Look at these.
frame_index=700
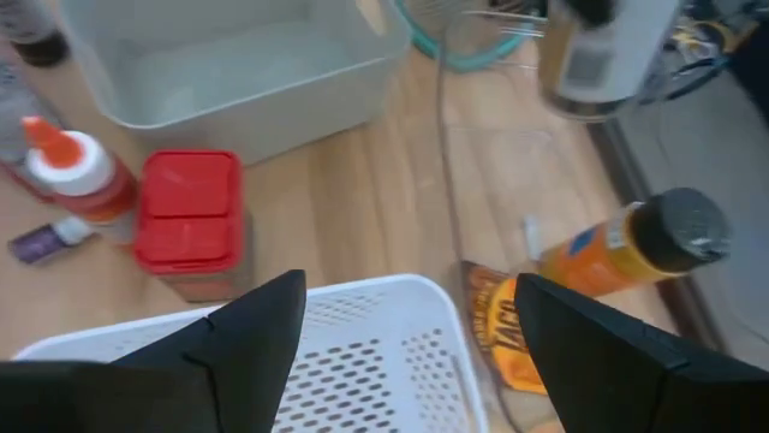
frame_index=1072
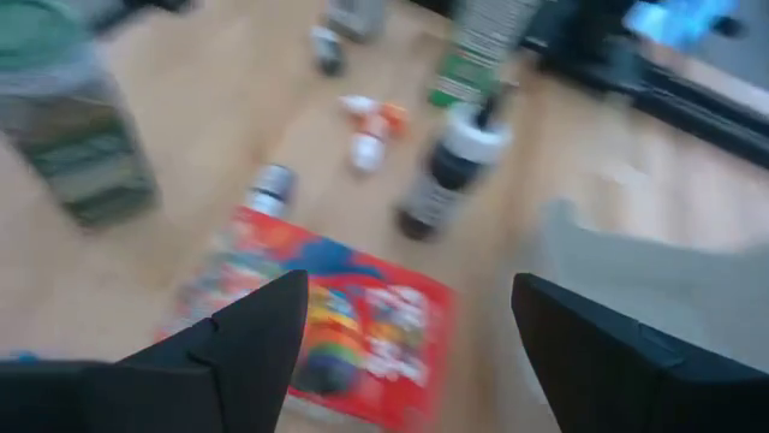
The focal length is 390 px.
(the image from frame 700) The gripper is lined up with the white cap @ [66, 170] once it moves 6 inches to the left and 1 inch up.
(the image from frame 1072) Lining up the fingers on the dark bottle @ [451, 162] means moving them 1 inch to the right and 0 inches up.
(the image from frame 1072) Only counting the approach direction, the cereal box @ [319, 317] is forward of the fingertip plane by 2 inches.
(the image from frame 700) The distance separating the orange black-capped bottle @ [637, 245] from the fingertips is 7 inches.
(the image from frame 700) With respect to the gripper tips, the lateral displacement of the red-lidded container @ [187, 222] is 4 inches to the left.
